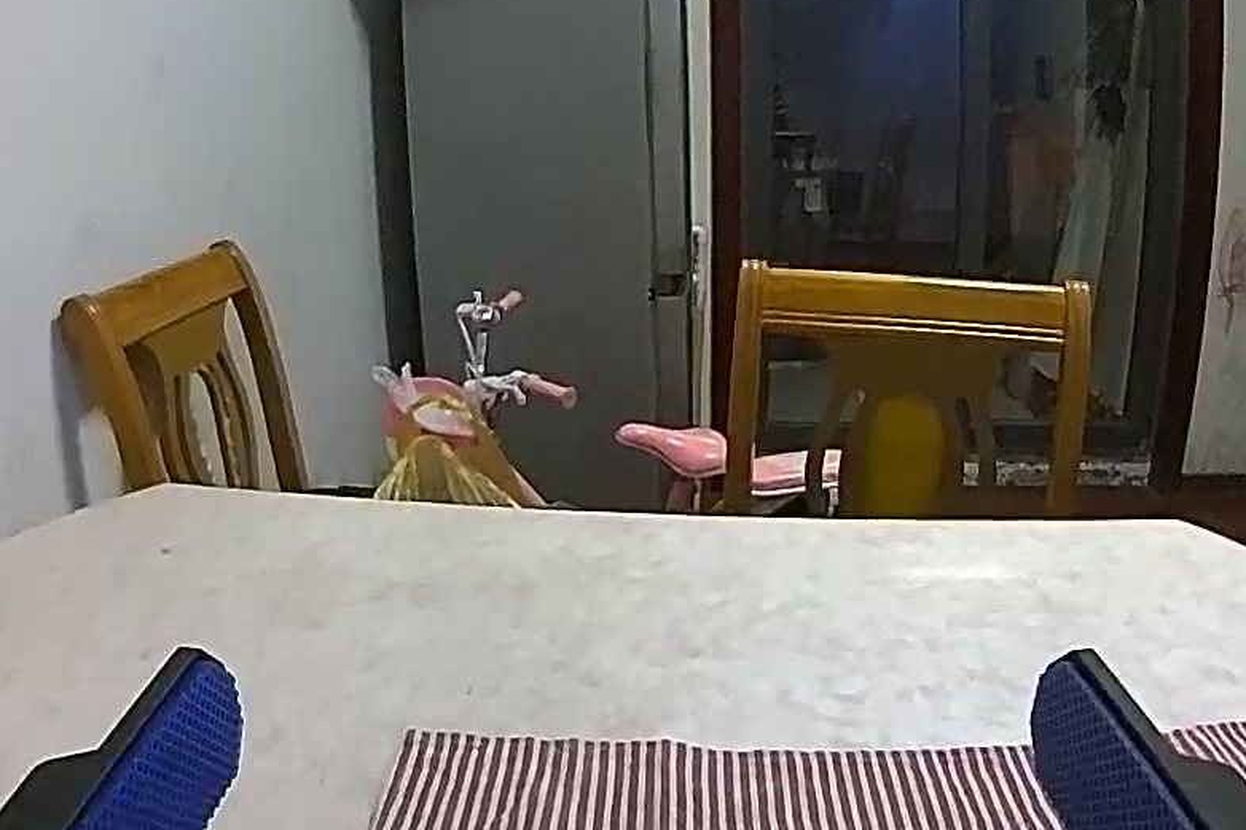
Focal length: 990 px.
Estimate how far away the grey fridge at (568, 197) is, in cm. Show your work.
Actual size: about 57.2 cm
Endpoints: (409, 198), (691, 197)
Size in pixels = sqrt((691 - 409)^2 + (198 - 197)^2) = 282 px
Distance from the camera = focal length * actual size / size in pixels = 990 * 57.2 / 282 = 200.8 cm
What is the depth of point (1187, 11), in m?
2.360
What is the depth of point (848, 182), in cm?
275.1
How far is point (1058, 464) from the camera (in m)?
1.002
